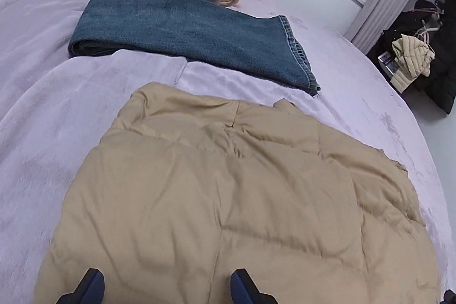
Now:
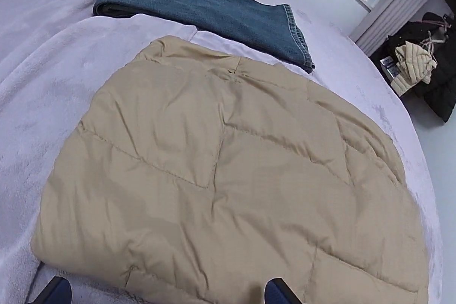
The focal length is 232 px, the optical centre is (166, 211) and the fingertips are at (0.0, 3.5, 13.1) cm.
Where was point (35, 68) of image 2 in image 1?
[3, 145]
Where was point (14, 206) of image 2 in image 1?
out of view
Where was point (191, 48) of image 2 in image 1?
[180, 98]
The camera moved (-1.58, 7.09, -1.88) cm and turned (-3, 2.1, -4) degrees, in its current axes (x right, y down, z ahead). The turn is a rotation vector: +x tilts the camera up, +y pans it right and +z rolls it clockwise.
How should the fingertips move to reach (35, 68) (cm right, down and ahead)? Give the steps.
Match in image 1: (3, 145)
Lens distortion: too large to triangulate
Depth by eye: about 18.8 cm
Right of the camera: about -14.4 cm
Down from the camera: about -15.7 cm
Offset = (right, down, depth) - fingertips = (-14.4, -15.7, 18.8) - (0.0, 3.5, 13.1) = (-14.4, -19.2, 5.7) cm
Between the fingers? no
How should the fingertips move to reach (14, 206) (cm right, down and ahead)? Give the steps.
Match in image 1: out of view, so can't triangulate
Depth by eye: about 14.9 cm
Right of the camera: about -11.5 cm
Down from the camera: about -0.3 cm
Offset = (right, down, depth) - fingertips = (-11.5, -0.3, 14.9) - (0.0, 3.5, 13.1) = (-11.5, -3.8, 1.8) cm
Between the fingers? no
